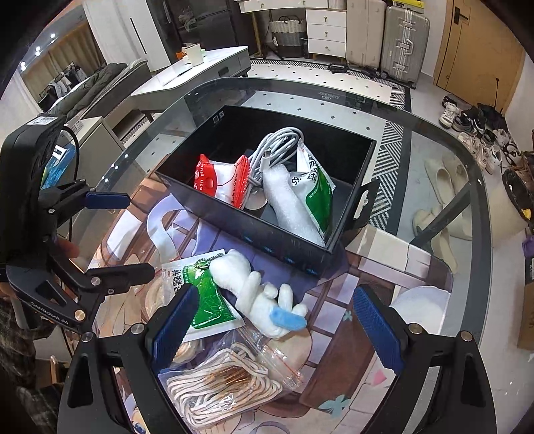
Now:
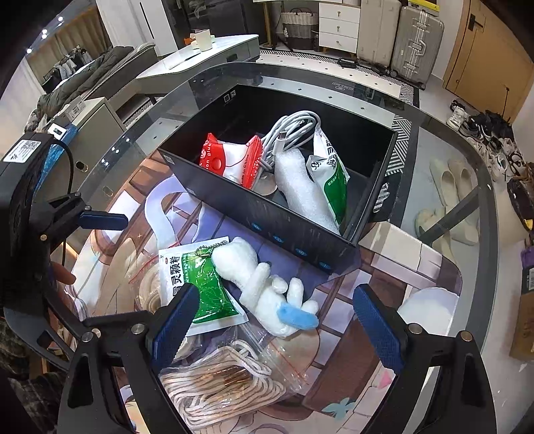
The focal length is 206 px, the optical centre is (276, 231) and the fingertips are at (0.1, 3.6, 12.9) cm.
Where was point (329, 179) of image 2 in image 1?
[310, 192]
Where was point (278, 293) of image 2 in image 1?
[270, 298]
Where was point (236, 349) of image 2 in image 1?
[234, 350]
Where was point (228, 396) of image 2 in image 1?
[229, 395]
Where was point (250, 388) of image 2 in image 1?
[249, 386]
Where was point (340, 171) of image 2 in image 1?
[323, 182]
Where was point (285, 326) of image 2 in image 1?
[278, 328]
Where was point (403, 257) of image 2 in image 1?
[389, 259]
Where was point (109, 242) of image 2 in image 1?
[115, 258]
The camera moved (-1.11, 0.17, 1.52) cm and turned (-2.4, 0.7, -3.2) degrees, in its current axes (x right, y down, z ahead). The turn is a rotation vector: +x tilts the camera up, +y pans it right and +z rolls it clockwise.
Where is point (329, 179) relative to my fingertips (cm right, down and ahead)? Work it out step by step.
In image 1: (310, 192)
Lens distortion: too large to triangulate
Depth by eye ≈ 13.6 cm
Right of the camera ≈ 3.6 cm
Down from the camera ≈ -3.6 cm
Offset = (right, down, depth) − fingertips = (3.6, -3.6, 13.6) − (0.1, 3.6, 12.9) = (3.5, -7.2, 0.7) cm
Would closing now pinch that exact spot? no
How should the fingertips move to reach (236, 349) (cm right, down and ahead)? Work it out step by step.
In image 1: (234, 350)
Lens distortion: too large to triangulate
Depth by eye ≈ 13.6 cm
Right of the camera ≈ -3.1 cm
Down from the camera ≈ 9.0 cm
Offset = (right, down, depth) − fingertips = (-3.1, 9.0, 13.6) − (0.1, 3.6, 12.9) = (-3.2, 5.4, 0.7) cm
Would closing now pinch that exact spot? no
